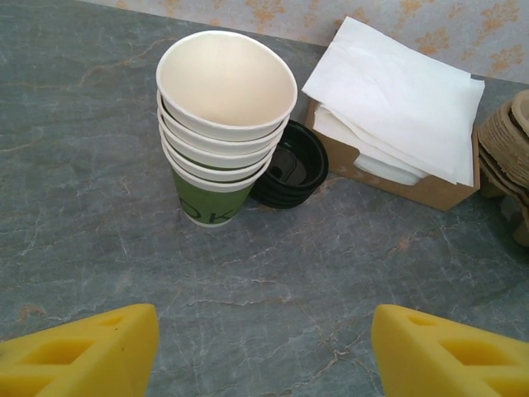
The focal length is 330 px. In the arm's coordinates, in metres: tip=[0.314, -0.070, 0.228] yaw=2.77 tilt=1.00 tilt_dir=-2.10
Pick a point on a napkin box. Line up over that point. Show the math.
Napkin box: at (434, 192)
Where the gripper would land: (206, 364)
Offset right in the image ≈ 0.252 m
Offset up in the image ≈ 0.185 m
Image right, in the arm's axes = (cos(yaw), sin(yaw)) = (cos(2.77), sin(2.77)) = (-0.932, 0.363)
Image up, in the arm's axes = (-sin(yaw), cos(yaw)) = (-0.363, -0.932)
Move = offset right · image right + offset up · image up = 0.252 · (-0.932, 0.363) + 0.185 · (-0.363, -0.932) = (-0.302, -0.081) m
Target = tip + move = (0.314, -0.070) + (-0.302, -0.081) = (0.012, -0.151) m
Distance to move = √((-0.302)² + (-0.081)²) = 0.313 m
Lined up already (within 0.02 m)? 0.313 ≥ 0.02, so no
